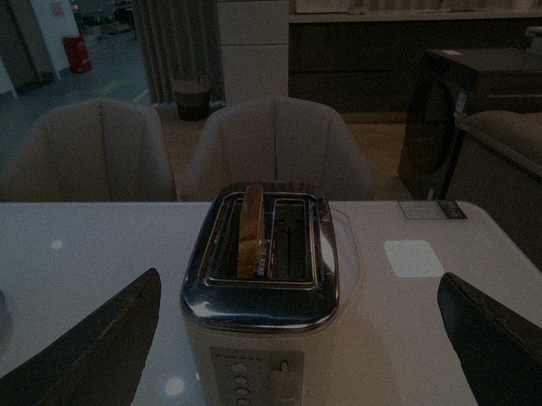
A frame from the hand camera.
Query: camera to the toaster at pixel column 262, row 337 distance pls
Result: 282 millimetres
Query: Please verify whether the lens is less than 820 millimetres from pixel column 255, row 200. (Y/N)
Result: Y
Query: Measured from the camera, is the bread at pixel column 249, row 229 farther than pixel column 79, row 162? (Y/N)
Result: N
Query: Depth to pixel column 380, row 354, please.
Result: 461 millimetres
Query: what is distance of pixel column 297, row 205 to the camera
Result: 442 millimetres
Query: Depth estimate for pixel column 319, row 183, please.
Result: 942 millimetres
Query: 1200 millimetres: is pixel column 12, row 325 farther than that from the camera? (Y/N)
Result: N
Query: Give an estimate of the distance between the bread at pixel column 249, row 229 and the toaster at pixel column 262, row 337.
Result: 110 millimetres
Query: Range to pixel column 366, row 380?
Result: 430 millimetres
